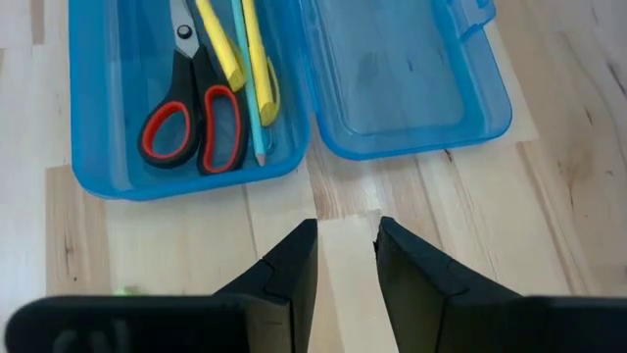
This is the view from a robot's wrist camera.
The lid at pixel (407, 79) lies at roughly 0.243 meters from the camera.
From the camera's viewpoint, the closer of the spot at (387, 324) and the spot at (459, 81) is the spot at (387, 324).
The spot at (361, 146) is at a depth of 0.220 meters.
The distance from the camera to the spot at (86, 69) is 0.203 meters.
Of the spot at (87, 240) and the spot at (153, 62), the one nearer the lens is the spot at (87, 240).
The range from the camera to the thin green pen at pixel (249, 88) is 0.226 meters.
